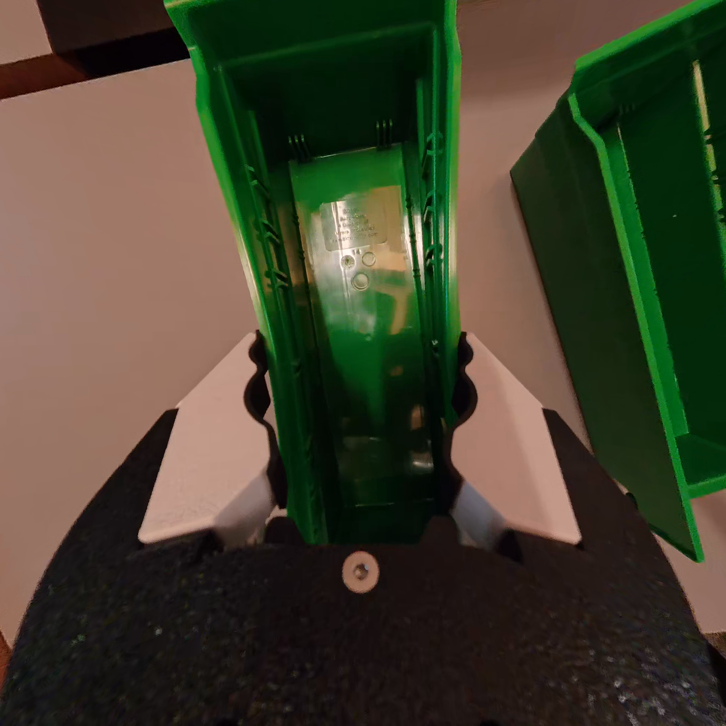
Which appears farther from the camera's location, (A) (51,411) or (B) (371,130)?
(A) (51,411)

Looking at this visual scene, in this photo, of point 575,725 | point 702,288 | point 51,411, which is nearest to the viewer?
point 575,725

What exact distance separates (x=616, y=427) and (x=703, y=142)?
0.181m

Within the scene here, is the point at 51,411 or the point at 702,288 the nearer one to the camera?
the point at 702,288

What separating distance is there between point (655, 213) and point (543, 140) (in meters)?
0.116

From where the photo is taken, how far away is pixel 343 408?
0.212 meters

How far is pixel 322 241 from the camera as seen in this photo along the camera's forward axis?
0.647ft

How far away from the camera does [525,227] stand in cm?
24.1

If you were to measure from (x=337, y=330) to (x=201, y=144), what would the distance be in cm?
18.5

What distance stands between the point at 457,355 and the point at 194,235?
0.239 m

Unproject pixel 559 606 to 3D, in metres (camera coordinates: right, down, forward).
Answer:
(0.030, 0.037, 0.046)

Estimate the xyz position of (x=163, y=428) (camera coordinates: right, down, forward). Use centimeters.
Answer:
(-5.3, 1.8, 8.2)

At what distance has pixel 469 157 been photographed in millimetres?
231

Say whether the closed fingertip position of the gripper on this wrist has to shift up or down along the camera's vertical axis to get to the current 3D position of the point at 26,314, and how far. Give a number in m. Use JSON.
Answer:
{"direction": "up", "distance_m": 0.028}

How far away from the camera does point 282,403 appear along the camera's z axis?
138mm

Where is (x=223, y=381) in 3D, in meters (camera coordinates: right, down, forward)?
(-0.045, 0.006, 0.099)

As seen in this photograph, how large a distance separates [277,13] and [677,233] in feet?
0.890

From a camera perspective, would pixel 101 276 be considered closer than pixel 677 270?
No

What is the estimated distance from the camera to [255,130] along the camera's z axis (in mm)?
153

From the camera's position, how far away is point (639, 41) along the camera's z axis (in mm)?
131

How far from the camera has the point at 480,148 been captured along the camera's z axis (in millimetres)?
229

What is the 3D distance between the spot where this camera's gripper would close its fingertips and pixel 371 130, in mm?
127

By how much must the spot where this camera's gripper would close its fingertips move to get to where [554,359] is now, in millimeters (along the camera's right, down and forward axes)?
(164, 11, 109)

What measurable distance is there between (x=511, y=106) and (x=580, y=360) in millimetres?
195

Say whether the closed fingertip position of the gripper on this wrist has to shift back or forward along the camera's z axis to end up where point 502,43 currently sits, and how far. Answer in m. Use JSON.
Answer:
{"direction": "forward", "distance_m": 0.062}

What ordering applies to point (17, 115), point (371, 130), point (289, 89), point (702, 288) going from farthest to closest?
point (17, 115), point (702, 288), point (371, 130), point (289, 89)

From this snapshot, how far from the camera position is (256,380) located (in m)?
0.100
